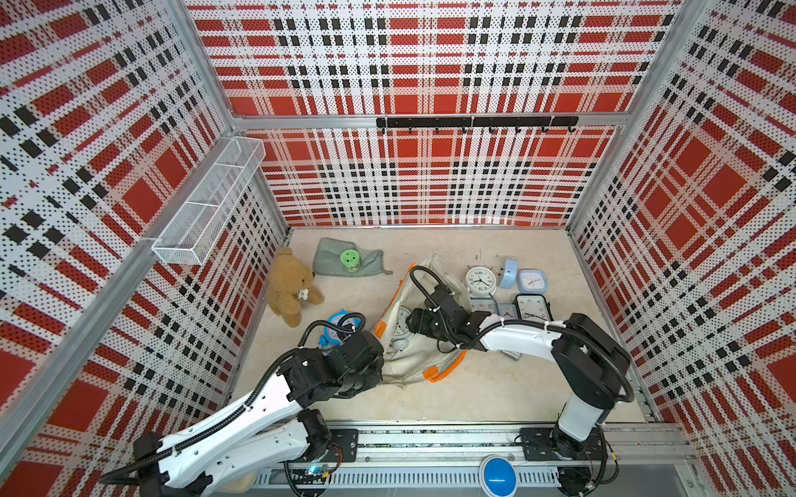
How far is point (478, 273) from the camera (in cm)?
103.2
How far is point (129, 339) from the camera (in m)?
0.598
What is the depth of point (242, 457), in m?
0.524
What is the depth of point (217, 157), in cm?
81.6
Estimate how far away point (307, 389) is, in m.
0.473
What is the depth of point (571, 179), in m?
1.109
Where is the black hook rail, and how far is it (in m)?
(545, 122), 0.895 m
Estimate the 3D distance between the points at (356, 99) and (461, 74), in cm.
30.4
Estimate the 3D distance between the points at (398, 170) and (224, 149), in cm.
52.6
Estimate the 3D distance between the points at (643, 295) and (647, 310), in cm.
4.6
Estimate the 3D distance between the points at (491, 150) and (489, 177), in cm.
11.3
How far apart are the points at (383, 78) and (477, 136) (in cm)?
33.7
